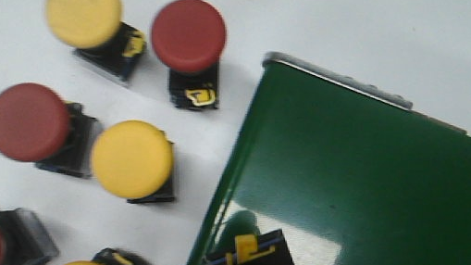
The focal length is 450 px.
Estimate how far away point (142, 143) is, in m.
0.22
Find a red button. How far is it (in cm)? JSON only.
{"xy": [189, 33], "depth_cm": 22.7}
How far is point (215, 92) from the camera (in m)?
0.27
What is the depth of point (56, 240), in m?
0.29
